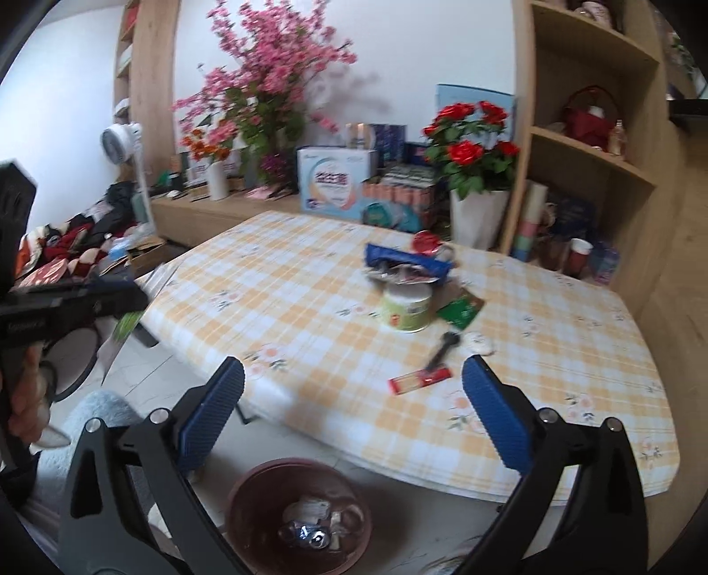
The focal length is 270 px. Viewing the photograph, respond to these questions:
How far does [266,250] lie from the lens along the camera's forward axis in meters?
0.651

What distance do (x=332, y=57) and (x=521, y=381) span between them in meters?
1.087

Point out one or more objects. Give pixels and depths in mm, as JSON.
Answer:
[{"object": "checked tablecloth", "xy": [288, 288], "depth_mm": 513}, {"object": "red lid", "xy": [426, 242], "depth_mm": 604}, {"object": "black spoon", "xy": [440, 352], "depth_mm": 369}, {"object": "pale green cup", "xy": [406, 310], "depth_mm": 400}, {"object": "red wrapper strip", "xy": [421, 379], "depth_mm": 329}, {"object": "white cap", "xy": [479, 342], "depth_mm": 374}]

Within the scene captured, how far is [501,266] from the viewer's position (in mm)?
606

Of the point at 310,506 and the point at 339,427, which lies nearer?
the point at 339,427

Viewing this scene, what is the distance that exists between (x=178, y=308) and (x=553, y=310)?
75.5 centimetres

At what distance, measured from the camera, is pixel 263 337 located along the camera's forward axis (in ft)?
1.310

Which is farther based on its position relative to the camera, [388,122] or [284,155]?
[284,155]

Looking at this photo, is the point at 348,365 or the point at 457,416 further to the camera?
the point at 348,365

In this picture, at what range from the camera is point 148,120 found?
1269mm

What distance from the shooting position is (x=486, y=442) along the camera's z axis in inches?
9.89

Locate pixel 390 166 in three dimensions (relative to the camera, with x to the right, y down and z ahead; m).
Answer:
(0.122, -0.405, 0.878)

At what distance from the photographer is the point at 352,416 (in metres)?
0.293

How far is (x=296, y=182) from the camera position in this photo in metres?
1.183

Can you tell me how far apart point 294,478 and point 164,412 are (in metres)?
0.562

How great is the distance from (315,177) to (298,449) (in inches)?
35.06

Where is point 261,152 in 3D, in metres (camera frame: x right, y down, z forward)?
(-0.432, -0.607, 1.110)

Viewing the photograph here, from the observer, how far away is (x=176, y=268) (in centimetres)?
57.2
